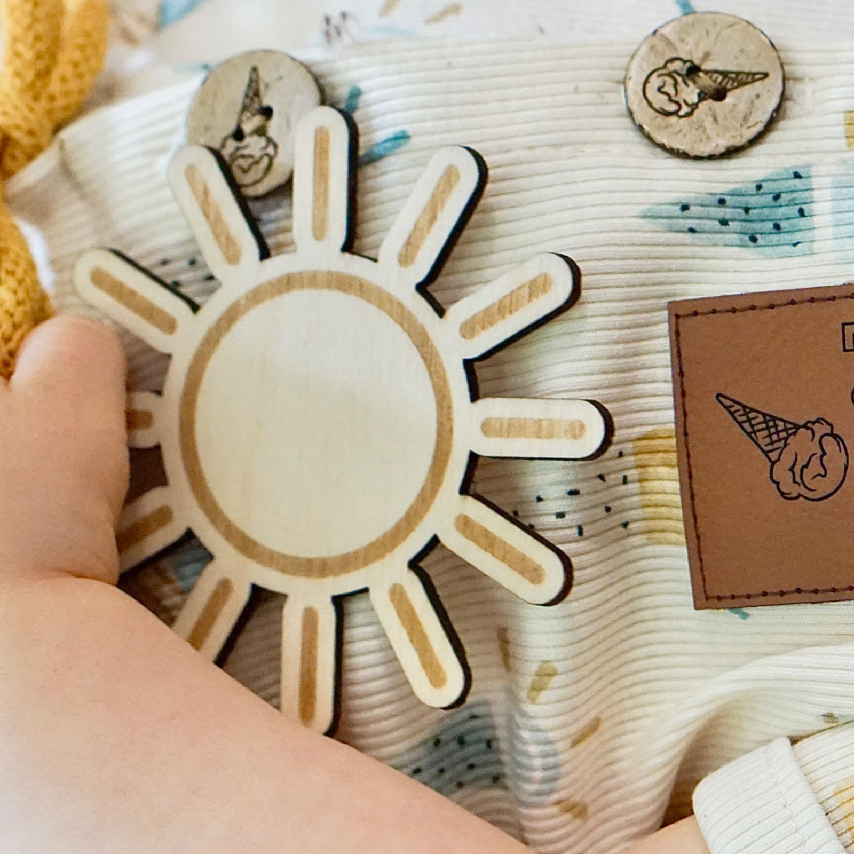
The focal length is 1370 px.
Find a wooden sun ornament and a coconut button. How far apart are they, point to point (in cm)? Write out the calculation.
Wooden sun ornament: at (335, 415), depth ≈ 21.2 cm
Coconut button: at (704, 85), depth ≈ 21.2 cm
Offset across the image ≈ 7.6 cm
Depth offset = 21.2 - 21.2 = 0.0 cm
Straight-line distance = √(offset across the image² + depth offset²) = √(7.6² + 0.0²) = 7.6 cm
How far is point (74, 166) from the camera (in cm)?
23.2
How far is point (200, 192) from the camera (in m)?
0.218
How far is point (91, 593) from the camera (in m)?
0.199
